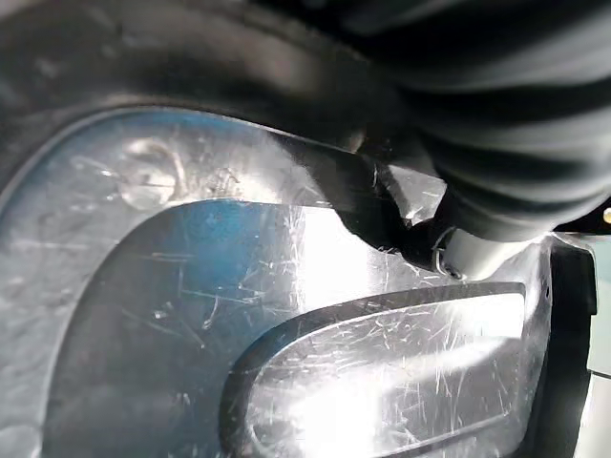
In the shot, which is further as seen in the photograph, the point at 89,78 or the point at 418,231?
the point at 418,231

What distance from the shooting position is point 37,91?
5.6 centimetres

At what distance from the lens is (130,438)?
0.071 m

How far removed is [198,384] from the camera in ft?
0.253

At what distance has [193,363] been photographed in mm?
77

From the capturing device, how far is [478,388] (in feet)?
0.442

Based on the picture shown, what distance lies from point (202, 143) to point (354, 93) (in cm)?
4.5

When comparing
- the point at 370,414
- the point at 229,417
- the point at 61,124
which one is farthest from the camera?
the point at 370,414

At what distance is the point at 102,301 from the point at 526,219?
0.333 feet

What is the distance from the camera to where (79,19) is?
0.055 metres

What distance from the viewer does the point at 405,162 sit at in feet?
0.327

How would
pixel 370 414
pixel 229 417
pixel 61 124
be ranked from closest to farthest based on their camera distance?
pixel 61 124
pixel 229 417
pixel 370 414

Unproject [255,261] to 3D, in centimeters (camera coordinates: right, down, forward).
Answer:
(-1.6, 0.7, 8.2)

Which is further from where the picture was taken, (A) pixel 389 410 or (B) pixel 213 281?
(A) pixel 389 410

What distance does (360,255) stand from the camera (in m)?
0.097

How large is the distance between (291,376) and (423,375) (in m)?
0.059

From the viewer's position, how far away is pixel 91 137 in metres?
0.063

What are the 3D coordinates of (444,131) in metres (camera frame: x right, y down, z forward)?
(0.028, -0.023, 0.062)

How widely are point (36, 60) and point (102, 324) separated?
5.6 cm

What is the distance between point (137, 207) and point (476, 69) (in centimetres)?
8.9

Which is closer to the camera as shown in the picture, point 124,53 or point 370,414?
point 124,53

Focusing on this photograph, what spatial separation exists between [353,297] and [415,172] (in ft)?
0.162

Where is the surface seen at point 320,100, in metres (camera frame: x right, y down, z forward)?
(0.002, -0.038, 0.081)
